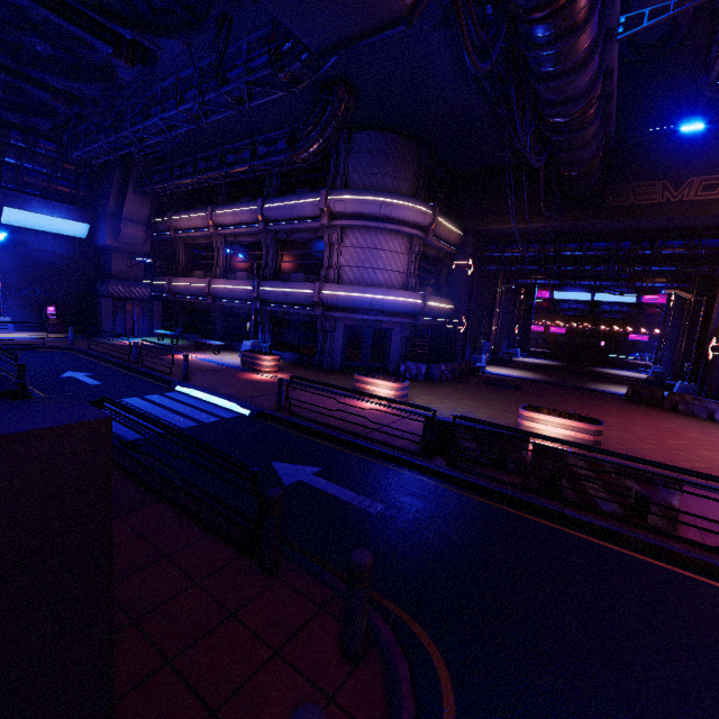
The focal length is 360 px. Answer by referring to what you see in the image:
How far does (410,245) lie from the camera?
19703 mm

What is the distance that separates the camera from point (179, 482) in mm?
6648

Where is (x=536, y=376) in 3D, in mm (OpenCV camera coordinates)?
(12151, 1196, 24688)

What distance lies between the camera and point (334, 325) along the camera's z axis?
64.2ft

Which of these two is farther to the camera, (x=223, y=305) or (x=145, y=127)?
(x=223, y=305)

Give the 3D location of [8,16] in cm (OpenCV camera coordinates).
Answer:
(-1159, -1133, 1187)

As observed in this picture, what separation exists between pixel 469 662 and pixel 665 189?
74.3ft

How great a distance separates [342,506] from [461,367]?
16.5 metres

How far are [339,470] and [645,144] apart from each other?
2222 cm

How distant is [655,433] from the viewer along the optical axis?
42.6 feet

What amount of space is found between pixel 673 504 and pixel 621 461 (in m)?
3.68

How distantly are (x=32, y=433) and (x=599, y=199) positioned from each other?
2416 cm

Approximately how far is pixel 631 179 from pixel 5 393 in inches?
970

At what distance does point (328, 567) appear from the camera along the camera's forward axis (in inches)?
200

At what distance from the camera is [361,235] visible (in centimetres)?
1877

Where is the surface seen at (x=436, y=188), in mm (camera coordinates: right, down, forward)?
(4666, -10388, 21797)

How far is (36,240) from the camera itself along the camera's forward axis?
79.9ft

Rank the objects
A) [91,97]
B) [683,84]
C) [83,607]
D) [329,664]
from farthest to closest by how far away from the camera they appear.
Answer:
1. [683,84]
2. [91,97]
3. [329,664]
4. [83,607]

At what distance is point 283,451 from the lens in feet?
29.4

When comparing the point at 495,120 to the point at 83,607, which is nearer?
the point at 83,607

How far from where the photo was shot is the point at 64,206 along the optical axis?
2444 centimetres

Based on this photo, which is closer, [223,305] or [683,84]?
[683,84]

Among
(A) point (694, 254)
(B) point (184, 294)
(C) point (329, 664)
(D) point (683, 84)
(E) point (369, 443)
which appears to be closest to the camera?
(C) point (329, 664)
